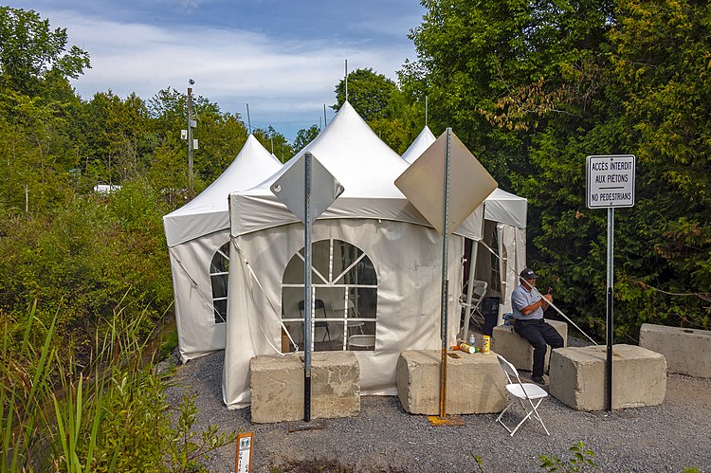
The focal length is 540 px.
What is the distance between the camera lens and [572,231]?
1022 cm

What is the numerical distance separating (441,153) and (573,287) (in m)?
5.76

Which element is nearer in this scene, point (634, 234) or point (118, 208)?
point (634, 234)

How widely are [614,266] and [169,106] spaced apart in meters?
42.2

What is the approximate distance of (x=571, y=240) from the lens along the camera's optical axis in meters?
10.7

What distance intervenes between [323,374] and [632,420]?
331cm

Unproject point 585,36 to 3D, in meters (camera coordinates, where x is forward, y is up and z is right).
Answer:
(12.69, 4.70, 5.41)

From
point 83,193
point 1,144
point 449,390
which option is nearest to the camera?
point 449,390

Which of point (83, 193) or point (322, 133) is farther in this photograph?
point (83, 193)

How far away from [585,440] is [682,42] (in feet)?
21.5

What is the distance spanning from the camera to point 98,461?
260cm

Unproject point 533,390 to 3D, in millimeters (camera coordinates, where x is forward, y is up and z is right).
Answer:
(5501, -1562, 1808)

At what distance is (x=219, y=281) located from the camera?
30.1ft

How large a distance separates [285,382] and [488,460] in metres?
2.16

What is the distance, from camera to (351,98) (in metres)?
41.4

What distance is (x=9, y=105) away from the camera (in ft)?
79.7

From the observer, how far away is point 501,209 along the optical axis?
917 centimetres

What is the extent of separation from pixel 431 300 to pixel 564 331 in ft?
8.15

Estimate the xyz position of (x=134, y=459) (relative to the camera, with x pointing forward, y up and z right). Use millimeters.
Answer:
(2939, -1202, -1193)

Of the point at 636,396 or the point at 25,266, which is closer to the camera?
the point at 636,396

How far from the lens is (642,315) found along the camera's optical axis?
8.51m

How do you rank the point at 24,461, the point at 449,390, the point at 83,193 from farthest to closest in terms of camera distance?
the point at 83,193 > the point at 449,390 > the point at 24,461

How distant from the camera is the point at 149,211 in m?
16.5
